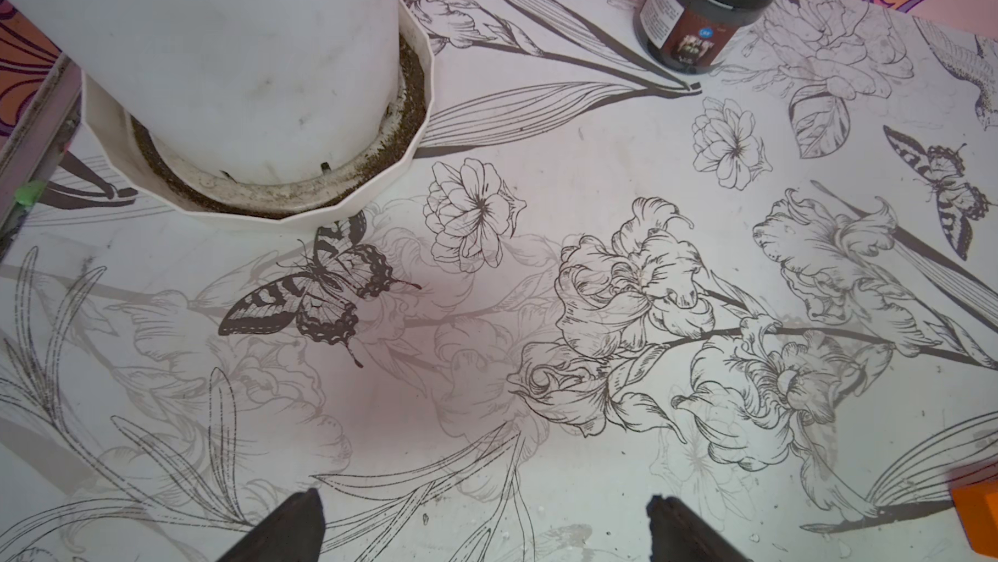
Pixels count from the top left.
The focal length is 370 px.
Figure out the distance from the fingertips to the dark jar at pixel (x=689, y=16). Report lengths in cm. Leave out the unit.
27.5
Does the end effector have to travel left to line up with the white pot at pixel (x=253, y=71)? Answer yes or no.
Yes.
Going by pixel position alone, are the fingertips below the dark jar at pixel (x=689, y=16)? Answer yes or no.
Yes.
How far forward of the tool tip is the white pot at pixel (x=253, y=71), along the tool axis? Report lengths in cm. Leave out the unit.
8.7
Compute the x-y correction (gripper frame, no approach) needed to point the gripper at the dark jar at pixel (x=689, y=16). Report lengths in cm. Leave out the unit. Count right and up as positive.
[12.0, 13.3]
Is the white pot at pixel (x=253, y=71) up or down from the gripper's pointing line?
up
